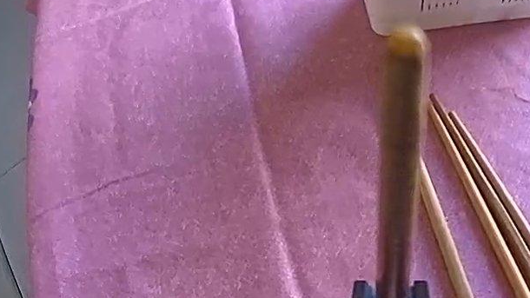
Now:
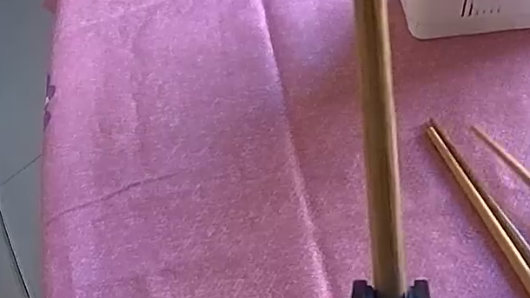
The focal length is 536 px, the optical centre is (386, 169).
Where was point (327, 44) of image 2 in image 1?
[293, 43]
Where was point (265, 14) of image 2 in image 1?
[234, 15]
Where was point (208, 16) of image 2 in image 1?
[181, 18]
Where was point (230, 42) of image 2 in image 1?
[202, 42]
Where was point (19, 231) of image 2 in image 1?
[10, 230]
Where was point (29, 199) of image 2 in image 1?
[18, 198]
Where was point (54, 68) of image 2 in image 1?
[36, 72]
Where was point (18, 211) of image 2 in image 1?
[8, 211]
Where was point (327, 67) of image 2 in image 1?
[294, 64]
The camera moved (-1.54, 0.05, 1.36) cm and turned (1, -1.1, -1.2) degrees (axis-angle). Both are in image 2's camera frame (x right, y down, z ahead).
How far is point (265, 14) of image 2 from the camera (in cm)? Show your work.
In image 1: (234, 15)
Lens distortion: too large to triangulate
Depth ≈ 33.3 cm
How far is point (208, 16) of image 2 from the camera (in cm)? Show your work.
In image 1: (181, 18)
Lens distortion: too large to triangulate
Depth ≈ 33.3 cm
